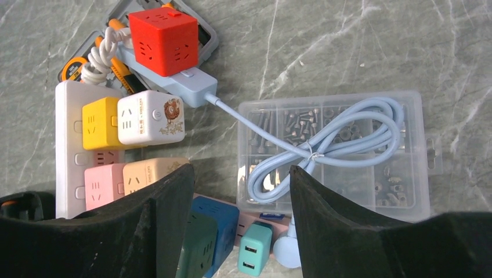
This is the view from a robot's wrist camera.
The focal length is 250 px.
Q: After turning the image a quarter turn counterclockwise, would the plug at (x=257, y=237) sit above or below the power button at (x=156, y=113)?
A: above
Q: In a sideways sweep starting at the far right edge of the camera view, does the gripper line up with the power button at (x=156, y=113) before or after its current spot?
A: after
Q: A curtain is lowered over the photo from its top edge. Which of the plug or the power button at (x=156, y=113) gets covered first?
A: the power button
